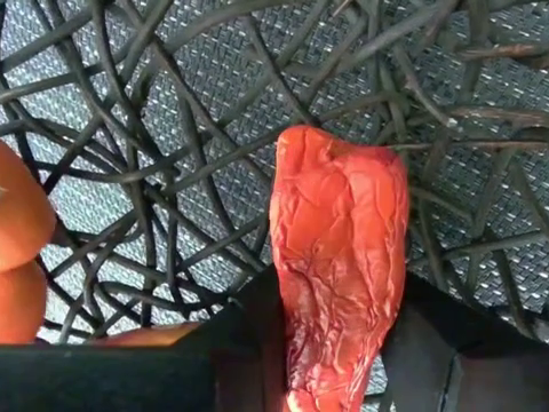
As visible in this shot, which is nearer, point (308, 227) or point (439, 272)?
point (308, 227)

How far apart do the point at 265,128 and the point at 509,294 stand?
111 millimetres

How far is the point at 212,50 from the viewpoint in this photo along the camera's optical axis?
5.90 inches

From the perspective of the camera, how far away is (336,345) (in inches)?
2.95

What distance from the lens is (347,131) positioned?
13.6 cm

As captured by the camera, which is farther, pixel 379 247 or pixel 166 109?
pixel 166 109

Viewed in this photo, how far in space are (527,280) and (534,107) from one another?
6.1 centimetres

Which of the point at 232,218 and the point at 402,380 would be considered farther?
the point at 232,218

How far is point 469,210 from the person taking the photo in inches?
4.96

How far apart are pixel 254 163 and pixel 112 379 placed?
0.409 ft

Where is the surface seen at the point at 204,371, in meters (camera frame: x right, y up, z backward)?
(-0.006, -0.015, -0.034)

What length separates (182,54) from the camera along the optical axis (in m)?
0.157

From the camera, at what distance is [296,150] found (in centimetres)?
7.5

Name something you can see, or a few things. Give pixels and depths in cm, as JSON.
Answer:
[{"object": "wrinkled red pepper", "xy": [336, 252], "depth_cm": 7.3}]

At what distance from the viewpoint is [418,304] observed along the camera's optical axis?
0.070m

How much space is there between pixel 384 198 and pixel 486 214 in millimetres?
75

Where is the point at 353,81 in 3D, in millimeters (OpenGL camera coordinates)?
(28, 44, -130)

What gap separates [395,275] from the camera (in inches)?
2.83
